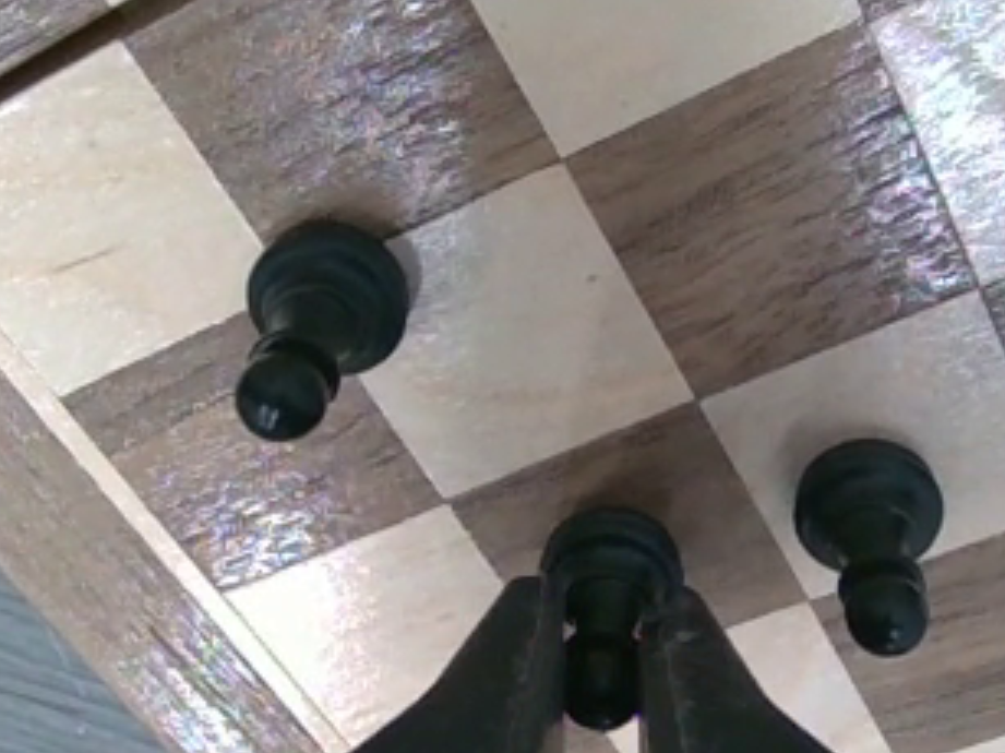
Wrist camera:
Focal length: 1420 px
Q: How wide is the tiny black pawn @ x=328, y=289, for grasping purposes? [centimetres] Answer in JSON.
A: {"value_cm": 1.3}
